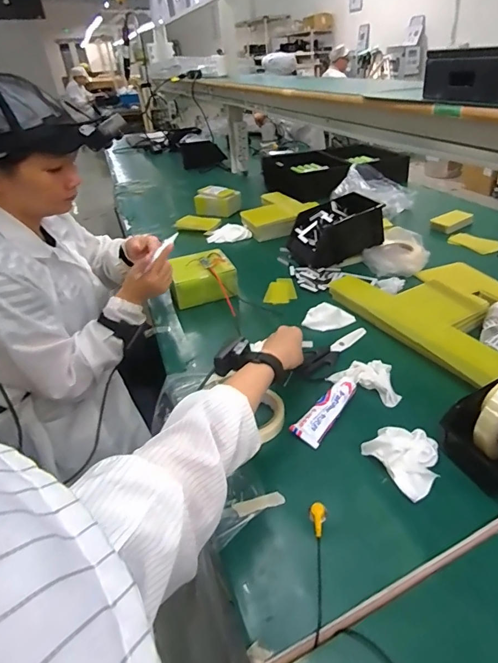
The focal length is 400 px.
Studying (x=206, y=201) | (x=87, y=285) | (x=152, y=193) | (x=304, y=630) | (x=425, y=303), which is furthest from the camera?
(x=152, y=193)

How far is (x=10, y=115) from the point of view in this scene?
61.8cm

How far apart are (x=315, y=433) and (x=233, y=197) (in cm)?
102.5

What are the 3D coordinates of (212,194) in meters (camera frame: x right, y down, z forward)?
(-0.126, -0.493, 1.395)

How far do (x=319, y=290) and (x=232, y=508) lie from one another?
0.533 metres

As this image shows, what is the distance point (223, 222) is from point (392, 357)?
80.4 cm

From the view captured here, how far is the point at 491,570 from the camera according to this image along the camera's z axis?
0.443 m

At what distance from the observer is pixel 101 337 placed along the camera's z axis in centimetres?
81.1

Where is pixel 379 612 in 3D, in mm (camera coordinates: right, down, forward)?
(133, 273, 436)

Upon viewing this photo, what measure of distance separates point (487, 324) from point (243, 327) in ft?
1.539

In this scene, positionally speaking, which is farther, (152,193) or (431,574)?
(152,193)

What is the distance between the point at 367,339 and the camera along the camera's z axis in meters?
0.778

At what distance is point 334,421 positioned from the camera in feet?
2.045

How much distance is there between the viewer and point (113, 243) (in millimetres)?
994

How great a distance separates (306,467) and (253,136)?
254.4 centimetres

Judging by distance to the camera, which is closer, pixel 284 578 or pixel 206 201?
pixel 284 578

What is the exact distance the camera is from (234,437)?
1.531 ft

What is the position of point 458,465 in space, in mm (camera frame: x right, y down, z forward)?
(278, 171, 535)

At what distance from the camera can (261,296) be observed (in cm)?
94.1

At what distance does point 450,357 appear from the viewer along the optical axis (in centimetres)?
67.2

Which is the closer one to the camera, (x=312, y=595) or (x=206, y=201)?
(x=312, y=595)

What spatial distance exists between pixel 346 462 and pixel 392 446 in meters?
0.067

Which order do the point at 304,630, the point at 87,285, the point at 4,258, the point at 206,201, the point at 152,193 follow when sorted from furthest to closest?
the point at 152,193
the point at 206,201
the point at 87,285
the point at 4,258
the point at 304,630
